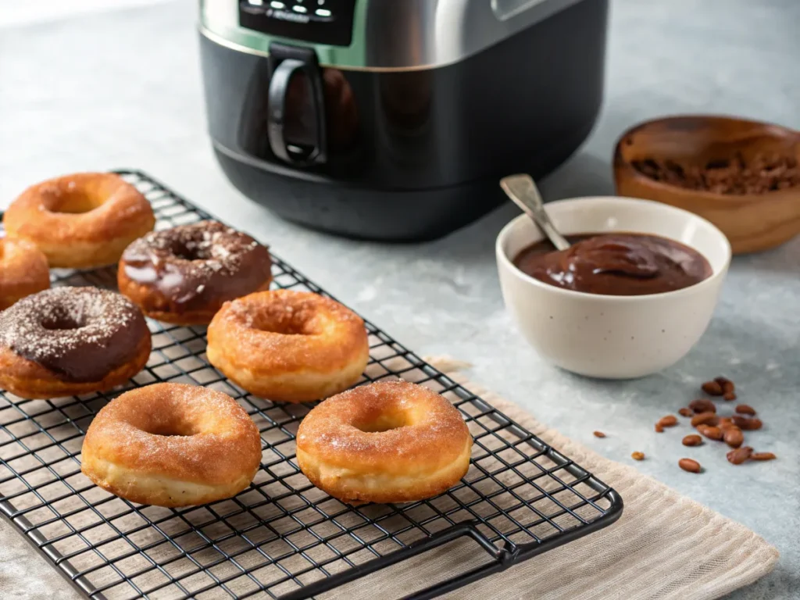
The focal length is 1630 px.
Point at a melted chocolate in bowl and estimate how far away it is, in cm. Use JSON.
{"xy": [616, 265], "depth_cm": 80.4}
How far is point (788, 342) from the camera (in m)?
0.870
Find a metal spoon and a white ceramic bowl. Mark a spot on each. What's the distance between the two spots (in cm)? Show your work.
Metal spoon: pixel (532, 205), depth ≈ 86.8 cm
White ceramic bowl: pixel (606, 316), depth ≈ 79.2 cm
Gap in the image plane ≈ 6.5 cm
Depth gap = 86.8 − 79.2 = 7.6 cm
Total distance = √(gap in the image plane² + depth gap²) = √(6.5² + 7.6²) = 10.0 cm
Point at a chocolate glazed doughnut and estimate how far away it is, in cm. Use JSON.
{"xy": [192, 270], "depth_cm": 83.7}
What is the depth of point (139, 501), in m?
0.702
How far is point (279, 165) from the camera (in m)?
0.938
